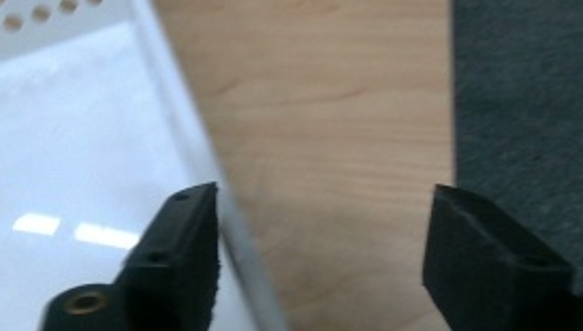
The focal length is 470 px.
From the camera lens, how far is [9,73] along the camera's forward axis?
0.253 meters

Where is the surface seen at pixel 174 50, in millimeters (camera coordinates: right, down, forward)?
(-65, -64, 261)

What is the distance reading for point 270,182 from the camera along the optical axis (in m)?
0.209

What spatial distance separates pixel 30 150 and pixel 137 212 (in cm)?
7.0

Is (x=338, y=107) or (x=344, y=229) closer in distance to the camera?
(x=344, y=229)

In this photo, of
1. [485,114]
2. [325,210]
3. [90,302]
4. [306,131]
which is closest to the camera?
[90,302]

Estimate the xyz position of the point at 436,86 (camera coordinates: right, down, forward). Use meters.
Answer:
(0.072, -0.039, 0.237)

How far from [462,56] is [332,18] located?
3.013ft

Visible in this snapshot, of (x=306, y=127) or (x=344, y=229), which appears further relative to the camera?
(x=306, y=127)

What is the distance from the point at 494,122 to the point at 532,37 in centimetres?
28.3

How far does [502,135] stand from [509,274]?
981mm

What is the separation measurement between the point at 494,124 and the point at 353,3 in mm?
805

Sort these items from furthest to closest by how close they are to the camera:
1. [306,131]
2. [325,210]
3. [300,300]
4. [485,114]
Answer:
[485,114] → [306,131] → [325,210] → [300,300]

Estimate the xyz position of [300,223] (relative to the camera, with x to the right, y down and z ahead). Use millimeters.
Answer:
(4, 25, 197)

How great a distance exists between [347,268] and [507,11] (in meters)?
1.178

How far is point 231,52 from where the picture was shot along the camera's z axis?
258mm

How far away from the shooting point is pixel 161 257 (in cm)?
7.3

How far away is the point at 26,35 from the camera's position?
0.250 metres

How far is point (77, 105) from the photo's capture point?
238 mm

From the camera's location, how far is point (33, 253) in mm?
194

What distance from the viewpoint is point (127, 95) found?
0.240 meters

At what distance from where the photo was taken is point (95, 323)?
61 millimetres
